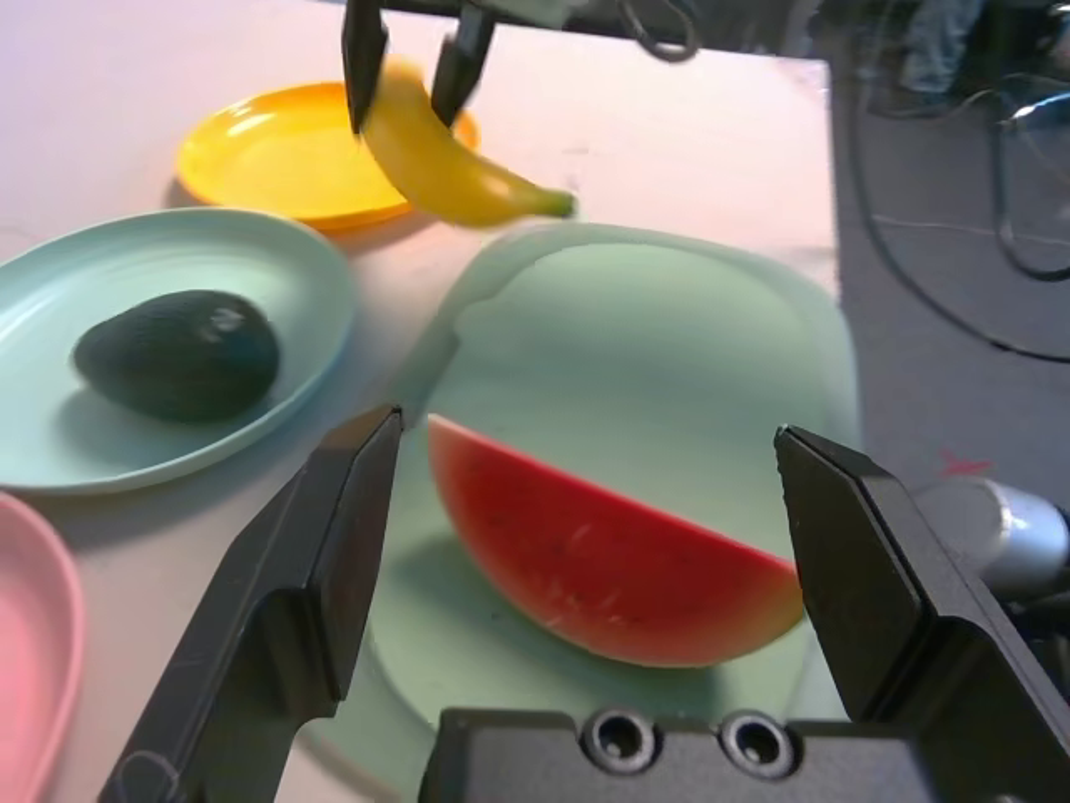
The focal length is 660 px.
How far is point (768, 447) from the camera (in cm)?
27.8
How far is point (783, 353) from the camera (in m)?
0.318
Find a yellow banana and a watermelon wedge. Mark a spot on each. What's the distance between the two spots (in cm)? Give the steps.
Yellow banana: pixel (443, 179), depth ≈ 31.0 cm
Watermelon wedge: pixel (629, 581), depth ≈ 18.1 cm
Difference across the image ≈ 16.9 cm
Depth difference = 31.0 − 18.1 = 12.9 cm
Total distance = √(difference across the image² + depth difference²) = √(16.9² + 12.9²) = 21.3 cm
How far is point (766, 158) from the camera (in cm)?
47.2
